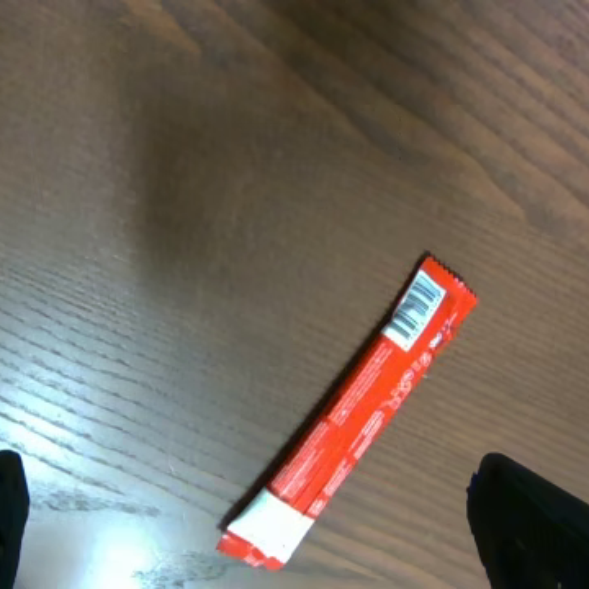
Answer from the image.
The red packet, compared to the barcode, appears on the left side in the image.
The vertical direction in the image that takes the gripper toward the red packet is down.
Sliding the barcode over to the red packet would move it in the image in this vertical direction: down.
